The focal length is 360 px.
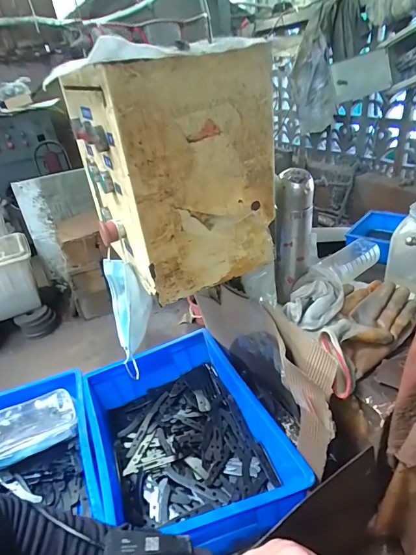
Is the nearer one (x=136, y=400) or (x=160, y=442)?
(x=160, y=442)

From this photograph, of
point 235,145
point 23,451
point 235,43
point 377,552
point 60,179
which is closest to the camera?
point 235,43

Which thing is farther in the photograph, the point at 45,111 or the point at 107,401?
the point at 45,111

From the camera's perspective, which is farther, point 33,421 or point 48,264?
point 48,264

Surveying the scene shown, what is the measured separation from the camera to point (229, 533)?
19.87 inches

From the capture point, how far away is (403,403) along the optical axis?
1.518 ft

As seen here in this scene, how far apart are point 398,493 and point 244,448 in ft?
0.944

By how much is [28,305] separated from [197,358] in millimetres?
1556

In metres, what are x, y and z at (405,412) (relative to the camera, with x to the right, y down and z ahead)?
(0.255, 0.175, 0.467)

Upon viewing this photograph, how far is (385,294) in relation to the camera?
0.558 meters

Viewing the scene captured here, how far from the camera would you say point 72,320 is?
7.249ft

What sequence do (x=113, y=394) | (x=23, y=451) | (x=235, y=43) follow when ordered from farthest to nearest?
(x=113, y=394) → (x=23, y=451) → (x=235, y=43)

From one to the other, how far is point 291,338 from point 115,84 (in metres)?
0.398

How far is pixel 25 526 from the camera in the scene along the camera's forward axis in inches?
11.61

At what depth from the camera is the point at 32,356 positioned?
6.844 ft

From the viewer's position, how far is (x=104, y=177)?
0.487 meters

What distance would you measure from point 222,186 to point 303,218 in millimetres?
200

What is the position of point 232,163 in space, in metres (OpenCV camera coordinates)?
(0.031, -0.145, 0.457)

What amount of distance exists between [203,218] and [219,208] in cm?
2.7

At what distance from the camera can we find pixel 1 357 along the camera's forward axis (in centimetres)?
203.3

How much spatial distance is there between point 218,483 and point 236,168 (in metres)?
0.520

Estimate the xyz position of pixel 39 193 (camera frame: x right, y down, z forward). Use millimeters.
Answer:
(-980, -485, 2095)

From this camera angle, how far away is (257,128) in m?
0.449
